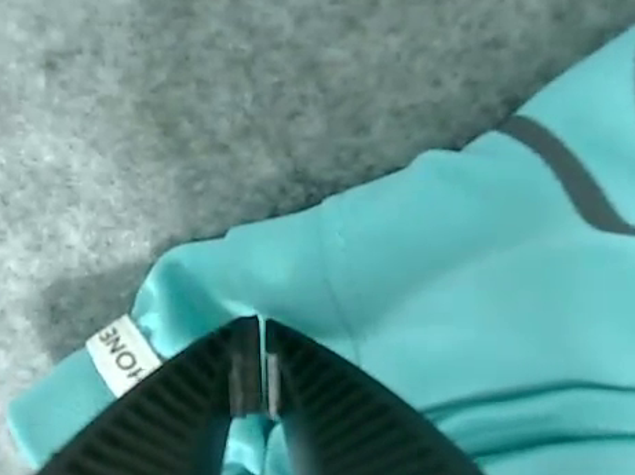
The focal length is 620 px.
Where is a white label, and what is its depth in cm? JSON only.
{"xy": [120, 355], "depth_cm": 12.1}
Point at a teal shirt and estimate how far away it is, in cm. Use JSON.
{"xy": [517, 296], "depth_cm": 11.9}
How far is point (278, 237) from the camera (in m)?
0.121
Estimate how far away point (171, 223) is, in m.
0.124
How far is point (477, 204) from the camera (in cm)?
11.4
